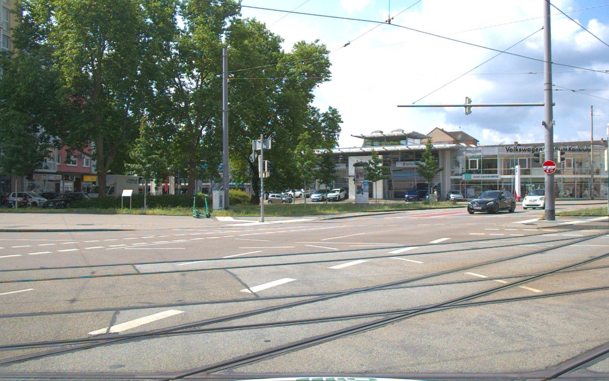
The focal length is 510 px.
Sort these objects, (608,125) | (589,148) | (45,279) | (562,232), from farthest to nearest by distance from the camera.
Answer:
(589,148)
(608,125)
(562,232)
(45,279)

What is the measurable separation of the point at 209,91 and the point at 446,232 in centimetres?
2907

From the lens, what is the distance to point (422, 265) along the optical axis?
1033cm

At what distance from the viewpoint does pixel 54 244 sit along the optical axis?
15220 millimetres

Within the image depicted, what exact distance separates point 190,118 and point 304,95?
11.5 meters

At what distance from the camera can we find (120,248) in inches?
547

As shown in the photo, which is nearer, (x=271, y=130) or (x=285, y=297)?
(x=285, y=297)

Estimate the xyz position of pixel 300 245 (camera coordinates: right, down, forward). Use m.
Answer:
(-0.25, 1.55, 14.39)

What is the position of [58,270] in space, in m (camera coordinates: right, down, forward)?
(-5.02, 1.59, 10.23)

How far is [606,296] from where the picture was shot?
282 inches

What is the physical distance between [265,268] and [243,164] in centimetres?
4885

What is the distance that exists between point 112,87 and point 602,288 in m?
45.6

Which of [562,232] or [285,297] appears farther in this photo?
[562,232]

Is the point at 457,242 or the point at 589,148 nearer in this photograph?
the point at 457,242

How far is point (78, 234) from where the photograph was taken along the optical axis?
19629mm

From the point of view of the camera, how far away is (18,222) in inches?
1075

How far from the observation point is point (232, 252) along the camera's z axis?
12791 millimetres

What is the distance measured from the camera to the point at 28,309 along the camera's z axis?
6746mm

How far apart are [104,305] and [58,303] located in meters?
0.70

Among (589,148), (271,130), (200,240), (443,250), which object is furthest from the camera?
(589,148)

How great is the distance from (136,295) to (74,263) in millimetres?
4580

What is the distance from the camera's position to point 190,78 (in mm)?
45853

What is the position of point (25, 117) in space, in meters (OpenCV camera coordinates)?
(-22.80, -5.34, 41.12)
